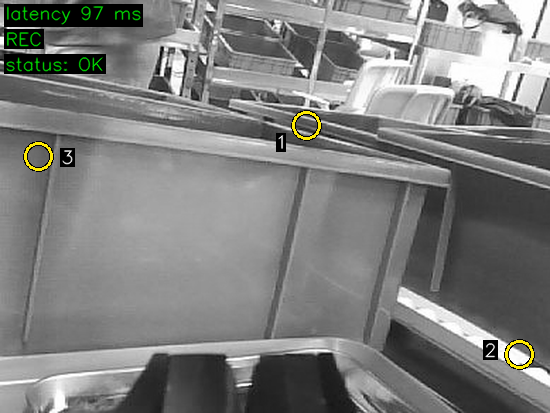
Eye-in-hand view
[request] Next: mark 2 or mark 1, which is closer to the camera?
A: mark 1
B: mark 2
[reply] B
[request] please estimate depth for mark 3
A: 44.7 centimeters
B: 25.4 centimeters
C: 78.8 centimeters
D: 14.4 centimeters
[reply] A
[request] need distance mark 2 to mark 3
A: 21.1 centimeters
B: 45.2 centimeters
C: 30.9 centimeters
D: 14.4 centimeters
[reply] B
